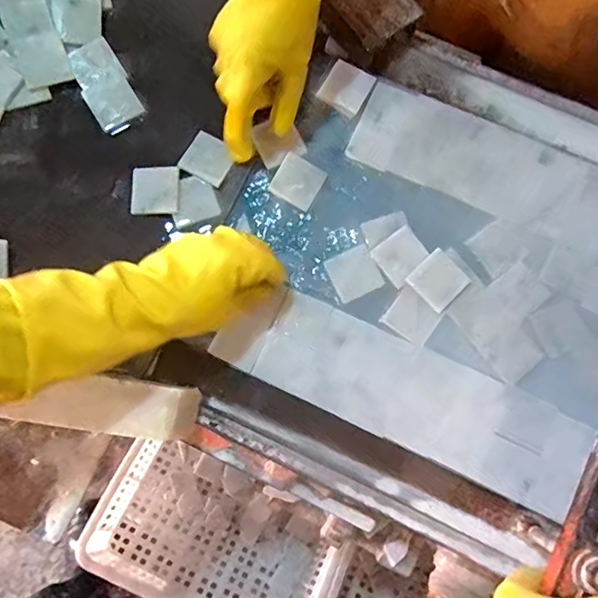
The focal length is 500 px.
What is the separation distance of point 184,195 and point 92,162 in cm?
10.3

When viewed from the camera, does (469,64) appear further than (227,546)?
No

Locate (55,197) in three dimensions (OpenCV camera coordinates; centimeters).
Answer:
(-25.6, -10.7, 52.7)

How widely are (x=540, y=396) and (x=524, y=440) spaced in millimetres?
45

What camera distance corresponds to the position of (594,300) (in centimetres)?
50.5

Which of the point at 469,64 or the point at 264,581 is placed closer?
the point at 469,64

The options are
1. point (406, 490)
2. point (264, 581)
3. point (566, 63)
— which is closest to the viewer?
point (406, 490)

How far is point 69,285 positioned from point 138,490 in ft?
2.568

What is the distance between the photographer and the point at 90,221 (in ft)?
1.730

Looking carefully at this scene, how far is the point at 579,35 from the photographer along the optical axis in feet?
1.640

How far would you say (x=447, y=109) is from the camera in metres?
0.538

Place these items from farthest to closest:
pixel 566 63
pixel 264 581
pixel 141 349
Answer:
pixel 264 581 → pixel 566 63 → pixel 141 349

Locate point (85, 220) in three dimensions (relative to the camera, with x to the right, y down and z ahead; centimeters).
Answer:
(-22.5, -8.2, 52.7)

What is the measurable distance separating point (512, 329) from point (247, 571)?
780mm

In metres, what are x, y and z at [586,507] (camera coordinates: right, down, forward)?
(0.213, 0.154, 0.372)

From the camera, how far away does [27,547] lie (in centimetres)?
113.4

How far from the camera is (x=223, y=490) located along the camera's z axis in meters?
1.042

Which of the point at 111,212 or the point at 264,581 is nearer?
the point at 111,212

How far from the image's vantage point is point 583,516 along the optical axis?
37.0 centimetres

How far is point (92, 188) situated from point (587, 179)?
51.5cm

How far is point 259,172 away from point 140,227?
0.138 metres

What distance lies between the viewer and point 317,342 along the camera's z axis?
1.683 feet

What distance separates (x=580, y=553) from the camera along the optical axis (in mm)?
363
